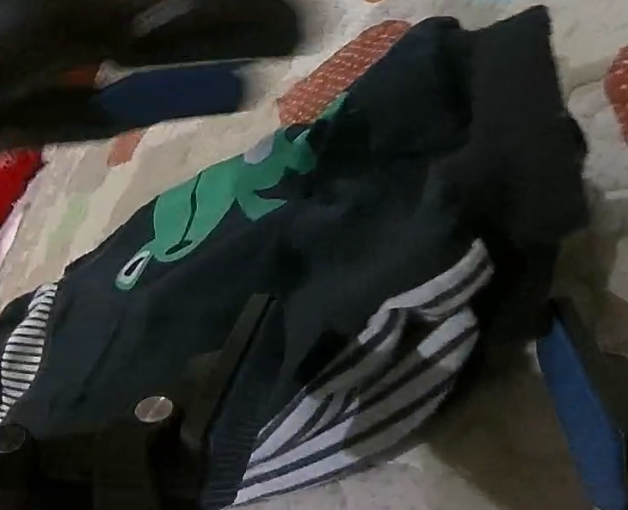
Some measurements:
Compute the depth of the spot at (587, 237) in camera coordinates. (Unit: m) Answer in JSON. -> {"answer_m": 0.133}
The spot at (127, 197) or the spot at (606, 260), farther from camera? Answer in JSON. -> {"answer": "spot at (127, 197)"}
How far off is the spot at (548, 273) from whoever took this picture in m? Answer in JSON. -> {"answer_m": 0.126}
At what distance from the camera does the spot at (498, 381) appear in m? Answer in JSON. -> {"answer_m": 0.132}
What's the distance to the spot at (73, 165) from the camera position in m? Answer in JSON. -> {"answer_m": 0.632}
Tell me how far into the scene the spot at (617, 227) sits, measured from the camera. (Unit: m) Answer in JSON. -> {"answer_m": 0.128}
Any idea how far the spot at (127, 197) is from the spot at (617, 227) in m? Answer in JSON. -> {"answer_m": 0.372}
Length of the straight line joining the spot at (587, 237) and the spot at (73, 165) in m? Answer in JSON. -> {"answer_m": 0.641}
